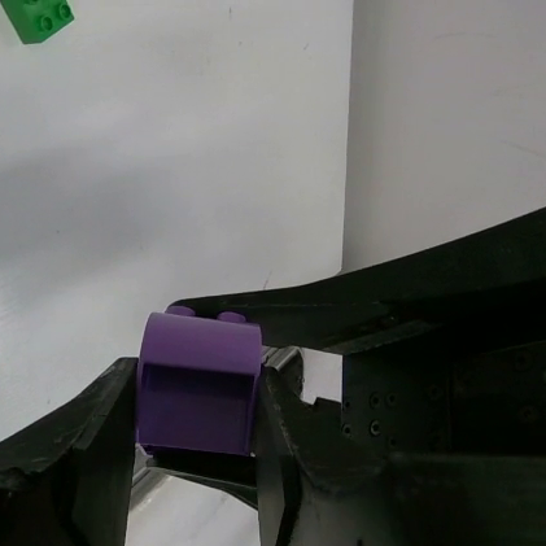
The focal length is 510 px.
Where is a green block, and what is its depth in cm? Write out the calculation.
Pixel: (36, 20)
Opposite edges: (12, 22), (70, 22)
Span in the image = 70 - 12 = 58 px
True span: about 3.4 cm
Depth = focal length * true span / span in the image = 510 * 3.4 / 58 = 29.9 cm
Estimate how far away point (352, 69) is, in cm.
68.4
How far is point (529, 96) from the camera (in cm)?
59.9
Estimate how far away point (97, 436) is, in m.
0.092
